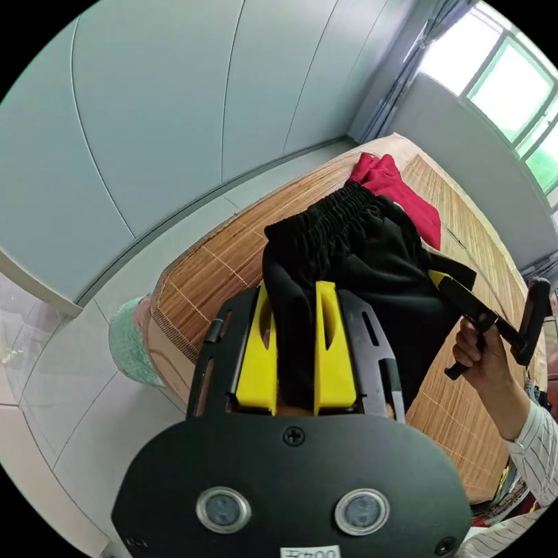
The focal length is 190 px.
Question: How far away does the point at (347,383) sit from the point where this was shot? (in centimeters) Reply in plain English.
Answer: In this image, the depth of the point at (347,383) is roughly 6.3 centimeters.

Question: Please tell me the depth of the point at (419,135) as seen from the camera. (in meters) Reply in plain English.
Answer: Looking through the camera, the point at (419,135) is about 1.741 meters away.

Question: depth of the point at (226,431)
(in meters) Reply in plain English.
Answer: The point at (226,431) has a depth from the camera of 0.045 meters.

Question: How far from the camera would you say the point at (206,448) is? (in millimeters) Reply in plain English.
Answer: The distance between the lens and the point at (206,448) is 40 millimeters.

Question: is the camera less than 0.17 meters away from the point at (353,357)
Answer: yes

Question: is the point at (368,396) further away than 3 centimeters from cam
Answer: yes

